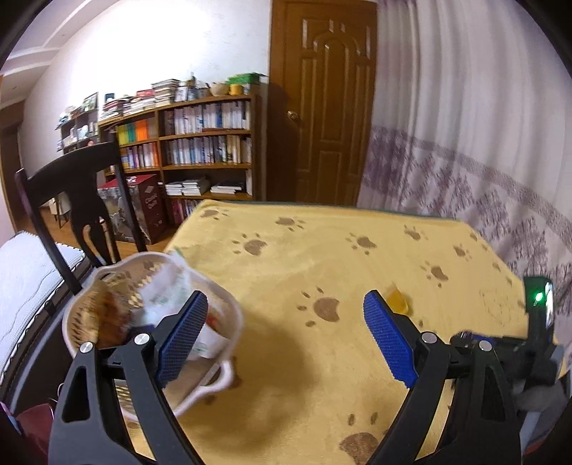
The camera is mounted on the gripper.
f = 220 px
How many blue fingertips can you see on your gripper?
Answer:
I can see two blue fingertips.
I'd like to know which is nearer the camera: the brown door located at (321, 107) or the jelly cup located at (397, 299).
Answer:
The jelly cup
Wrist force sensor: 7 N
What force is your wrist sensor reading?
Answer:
My wrist force sensor reads 7 N.
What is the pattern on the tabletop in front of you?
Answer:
Scattered brown leaf-like shapes
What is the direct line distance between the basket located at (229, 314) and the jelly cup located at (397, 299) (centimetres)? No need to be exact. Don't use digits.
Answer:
Twenty-two centimetres
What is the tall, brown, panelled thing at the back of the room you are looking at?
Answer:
A wooden door
